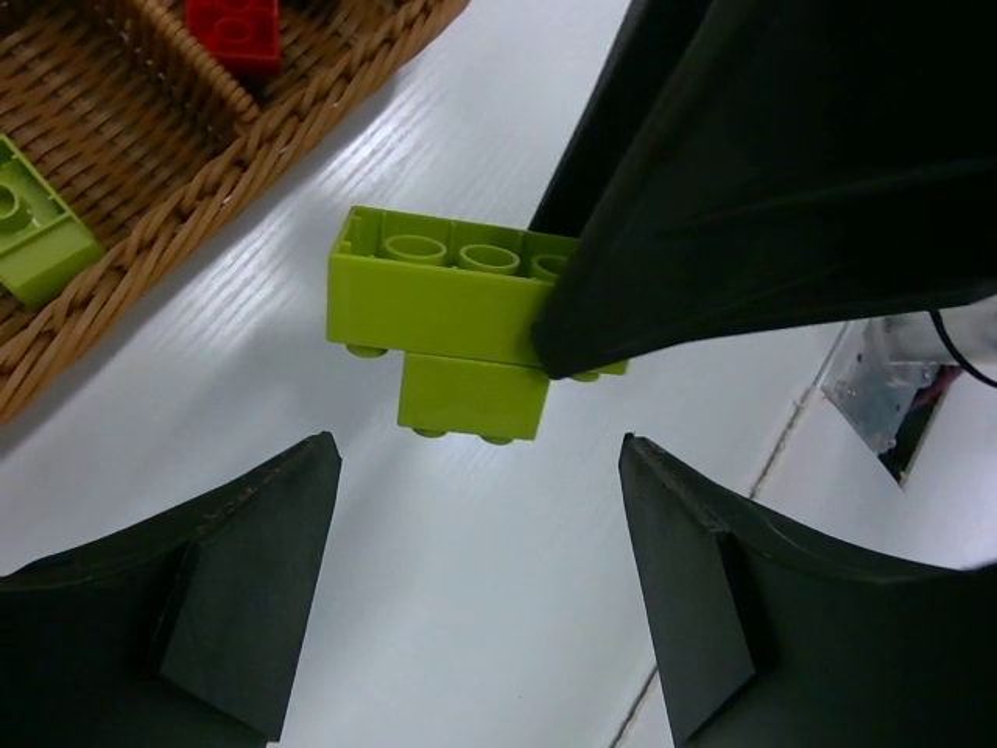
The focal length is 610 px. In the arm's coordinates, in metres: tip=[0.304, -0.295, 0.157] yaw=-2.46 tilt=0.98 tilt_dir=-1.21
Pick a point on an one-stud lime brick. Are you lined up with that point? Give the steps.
One-stud lime brick: at (47, 245)
Going straight down, the gripper lands at: (476, 450)
Gap right in the image ~ -0.112 m
Gap up in the image ~ 0.067 m
Image right, in the arm's axes = (cos(yaw), sin(yaw)) = (cos(-2.46), sin(-2.46)) = (-0.777, -0.630)
Image up, in the arm's axes = (-sin(yaw), cos(yaw)) = (0.630, -0.777)
Move = gap right * image right + gap up * image up = -0.112 * (-0.777, -0.630) + 0.067 * (0.630, -0.777) = (0.129, 0.019) m
New position = tip + move = (0.304, -0.295) + (0.129, 0.019) = (0.433, -0.276) m
Distance to move = sqrt(0.129**2 + 0.019**2) = 0.130 m
Lined up (within 0.02 m)? 0.130 >= 0.02, so no
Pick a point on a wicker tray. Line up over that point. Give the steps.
Wicker tray: at (158, 147)
Going straight down, the gripper lands at: (476, 450)
Gap right in the image ~ -0.080 m
Gap up in the image ~ 0.114 m
Image right, in the arm's axes = (cos(yaw), sin(yaw)) = (cos(-2.46), sin(-2.46)) = (-0.777, -0.630)
Image up, in the arm's axes = (-sin(yaw), cos(yaw)) = (0.630, -0.777)
Move = gap right * image right + gap up * image up = -0.080 * (-0.777, -0.630) + 0.114 * (0.630, -0.777) = (0.134, -0.038) m
New position = tip + move = (0.304, -0.295) + (0.134, -0.038) = (0.438, -0.333) m
Distance to move = sqrt(0.134**2 + (-0.038)**2) = 0.139 m
Lined up already (within 0.02 m)? 0.139 >= 0.02, so no
